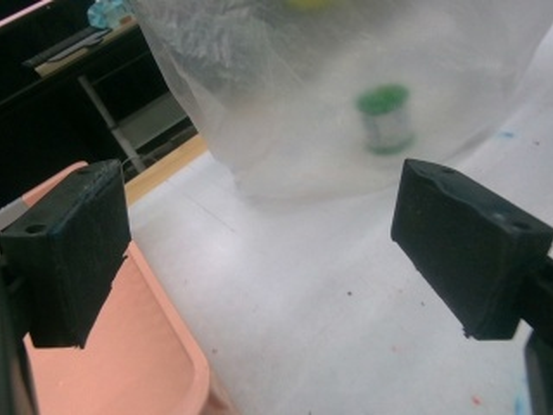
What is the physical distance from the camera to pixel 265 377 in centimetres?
21.6

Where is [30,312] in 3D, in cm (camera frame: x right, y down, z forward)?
(-4.9, 2.1, 7.0)

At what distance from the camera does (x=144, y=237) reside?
35.9cm

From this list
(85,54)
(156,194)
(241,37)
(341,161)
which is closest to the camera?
(241,37)

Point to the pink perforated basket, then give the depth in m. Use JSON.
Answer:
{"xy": [161, 346], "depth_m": 0.251}

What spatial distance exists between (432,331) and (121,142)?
1.58 m

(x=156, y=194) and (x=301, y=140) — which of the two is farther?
(x=156, y=194)

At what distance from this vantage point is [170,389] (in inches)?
8.88

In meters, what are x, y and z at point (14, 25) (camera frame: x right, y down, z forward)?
(-0.897, -0.627, 1.201)

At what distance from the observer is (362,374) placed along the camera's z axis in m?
0.20

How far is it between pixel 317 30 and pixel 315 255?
148 millimetres

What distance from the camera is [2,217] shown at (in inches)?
12.23

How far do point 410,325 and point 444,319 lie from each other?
18 millimetres

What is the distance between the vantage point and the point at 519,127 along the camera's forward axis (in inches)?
12.00

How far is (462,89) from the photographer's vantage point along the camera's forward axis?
0.28 m

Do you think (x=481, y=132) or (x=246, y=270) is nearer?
(x=246, y=270)

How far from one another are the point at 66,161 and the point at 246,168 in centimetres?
155.4

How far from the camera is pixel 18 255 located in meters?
0.07
